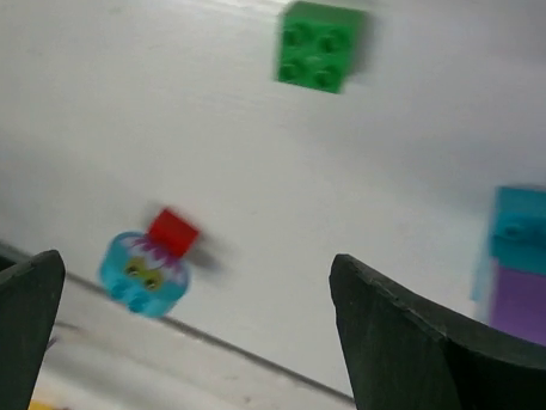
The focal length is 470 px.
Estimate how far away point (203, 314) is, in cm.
41.1
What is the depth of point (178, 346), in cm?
45.8
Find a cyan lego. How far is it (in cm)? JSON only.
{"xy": [139, 273], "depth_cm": 32.1}
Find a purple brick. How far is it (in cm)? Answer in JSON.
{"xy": [534, 308], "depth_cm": 17.6}
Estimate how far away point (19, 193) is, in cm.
41.6
